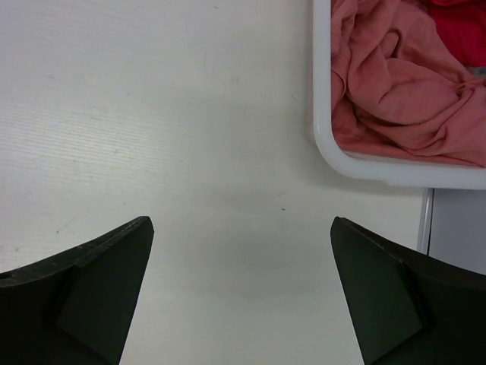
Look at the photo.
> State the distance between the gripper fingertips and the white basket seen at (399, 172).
The gap is 14.6 cm.
